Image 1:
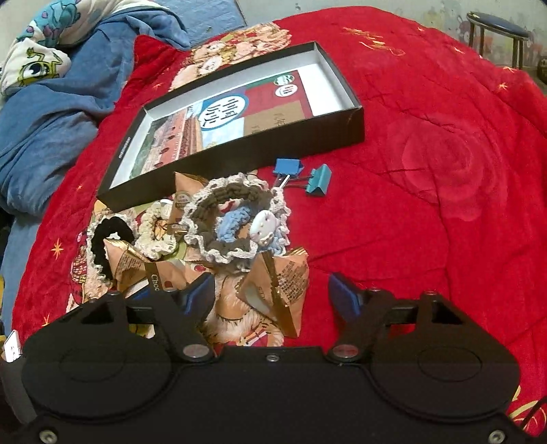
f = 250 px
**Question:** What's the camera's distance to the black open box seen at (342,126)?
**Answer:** ~0.214 meters

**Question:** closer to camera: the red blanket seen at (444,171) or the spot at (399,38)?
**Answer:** the red blanket seen at (444,171)

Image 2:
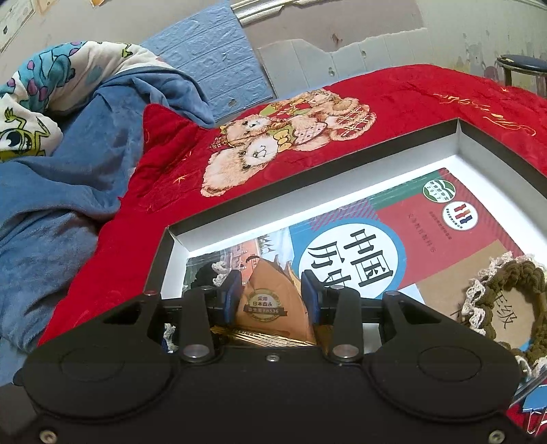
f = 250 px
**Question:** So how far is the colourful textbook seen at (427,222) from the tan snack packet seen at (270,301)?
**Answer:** ~0.134 meters

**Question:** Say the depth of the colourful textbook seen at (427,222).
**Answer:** ~0.168 meters

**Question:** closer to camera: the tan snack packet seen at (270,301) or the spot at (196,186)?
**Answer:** the tan snack packet seen at (270,301)

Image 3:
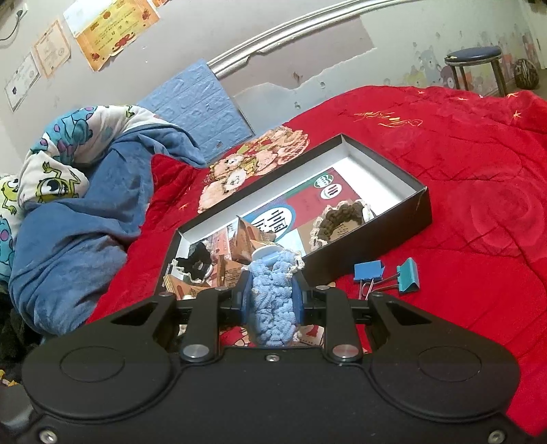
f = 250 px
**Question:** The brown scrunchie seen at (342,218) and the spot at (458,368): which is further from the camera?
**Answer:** the brown scrunchie seen at (342,218)

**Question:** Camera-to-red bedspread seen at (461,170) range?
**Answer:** ~0.224 meters

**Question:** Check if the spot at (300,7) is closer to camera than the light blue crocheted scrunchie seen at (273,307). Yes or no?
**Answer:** no

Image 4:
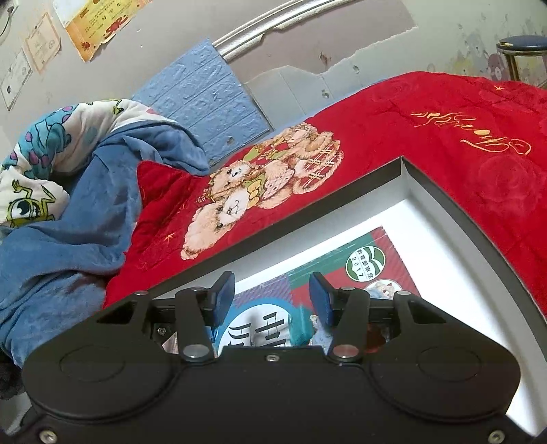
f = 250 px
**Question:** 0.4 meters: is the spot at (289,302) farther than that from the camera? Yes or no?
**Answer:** no

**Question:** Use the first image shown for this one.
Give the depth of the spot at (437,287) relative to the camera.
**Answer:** ~0.137 meters

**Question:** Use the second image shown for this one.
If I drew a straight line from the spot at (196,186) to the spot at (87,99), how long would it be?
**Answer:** ~0.475 meters

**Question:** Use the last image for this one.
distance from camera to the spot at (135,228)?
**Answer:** ~0.551 meters

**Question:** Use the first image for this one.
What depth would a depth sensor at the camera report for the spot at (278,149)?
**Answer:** ~0.234 meters

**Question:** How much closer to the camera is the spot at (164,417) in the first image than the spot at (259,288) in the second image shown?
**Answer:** 0.087 meters

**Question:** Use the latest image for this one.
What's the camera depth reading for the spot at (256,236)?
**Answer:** ~0.222 meters

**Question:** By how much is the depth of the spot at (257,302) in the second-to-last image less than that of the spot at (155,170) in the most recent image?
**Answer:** 0.452 meters

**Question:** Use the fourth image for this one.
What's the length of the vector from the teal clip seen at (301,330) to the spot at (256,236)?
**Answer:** ~0.091 meters

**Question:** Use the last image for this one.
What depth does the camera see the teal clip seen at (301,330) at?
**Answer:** ~0.165 meters

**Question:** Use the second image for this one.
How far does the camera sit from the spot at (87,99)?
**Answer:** ~0.499 meters

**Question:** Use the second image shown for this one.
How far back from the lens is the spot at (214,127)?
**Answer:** ~0.643 meters

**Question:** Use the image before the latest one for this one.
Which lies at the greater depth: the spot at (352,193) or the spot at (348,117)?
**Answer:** the spot at (348,117)

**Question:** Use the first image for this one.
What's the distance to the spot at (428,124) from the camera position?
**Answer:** ~0.211 meters

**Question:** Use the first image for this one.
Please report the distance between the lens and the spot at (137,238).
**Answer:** ~0.237 meters

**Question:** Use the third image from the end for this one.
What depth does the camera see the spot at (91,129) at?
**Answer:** ~0.459 meters

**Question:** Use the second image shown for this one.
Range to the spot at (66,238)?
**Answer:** ~0.322 meters

